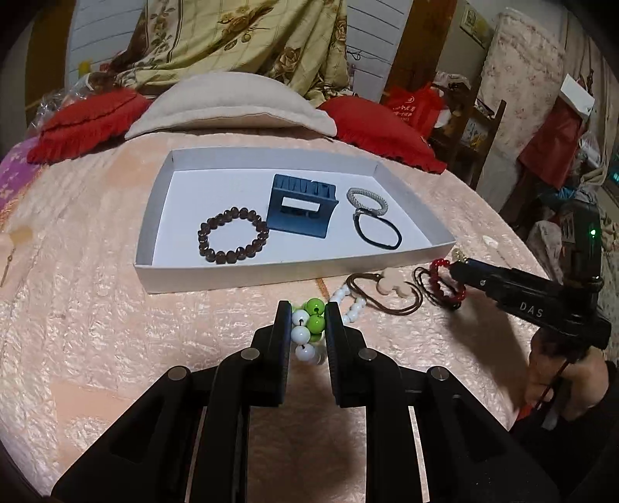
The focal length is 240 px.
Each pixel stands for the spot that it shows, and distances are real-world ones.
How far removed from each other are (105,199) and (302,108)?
38.9 centimetres

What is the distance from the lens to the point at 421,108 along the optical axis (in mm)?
966

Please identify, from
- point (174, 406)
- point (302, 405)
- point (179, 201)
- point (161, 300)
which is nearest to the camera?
point (174, 406)

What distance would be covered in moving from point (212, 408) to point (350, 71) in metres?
1.42

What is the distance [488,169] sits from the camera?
112.7 cm

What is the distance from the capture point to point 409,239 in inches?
11.33

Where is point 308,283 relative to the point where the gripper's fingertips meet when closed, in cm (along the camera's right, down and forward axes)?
(0.2, -1.0, 7.3)

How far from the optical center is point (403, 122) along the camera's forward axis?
1.808ft

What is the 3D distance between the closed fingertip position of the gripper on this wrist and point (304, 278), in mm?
72

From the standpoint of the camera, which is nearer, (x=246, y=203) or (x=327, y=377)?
(x=327, y=377)

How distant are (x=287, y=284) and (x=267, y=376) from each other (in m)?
0.13

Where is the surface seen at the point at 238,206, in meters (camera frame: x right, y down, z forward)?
(-0.075, -0.052, 0.253)

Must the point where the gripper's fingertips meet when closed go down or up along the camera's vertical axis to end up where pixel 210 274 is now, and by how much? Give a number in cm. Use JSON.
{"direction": "up", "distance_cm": 2.0}

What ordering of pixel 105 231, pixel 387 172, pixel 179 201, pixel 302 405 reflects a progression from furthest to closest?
pixel 387 172
pixel 179 201
pixel 105 231
pixel 302 405

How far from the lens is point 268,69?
2.502 ft

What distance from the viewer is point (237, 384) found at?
0.06m

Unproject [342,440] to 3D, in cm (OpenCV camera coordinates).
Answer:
(2.3, 11.8, 11.5)

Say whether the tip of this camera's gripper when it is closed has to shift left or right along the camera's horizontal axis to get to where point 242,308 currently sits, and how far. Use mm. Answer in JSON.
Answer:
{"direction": "left", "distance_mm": 47}

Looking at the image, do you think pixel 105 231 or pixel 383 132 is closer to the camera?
pixel 105 231

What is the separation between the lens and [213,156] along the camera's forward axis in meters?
0.29

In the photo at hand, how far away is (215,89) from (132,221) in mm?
333

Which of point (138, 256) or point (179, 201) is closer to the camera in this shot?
point (138, 256)

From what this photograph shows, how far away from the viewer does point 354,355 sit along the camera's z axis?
8.0 cm

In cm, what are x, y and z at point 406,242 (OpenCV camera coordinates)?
(12.6, -1.5, 28.2)

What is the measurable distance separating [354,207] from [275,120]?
0.26 meters

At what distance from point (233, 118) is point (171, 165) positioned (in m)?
0.19

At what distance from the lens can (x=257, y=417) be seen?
0.12 metres
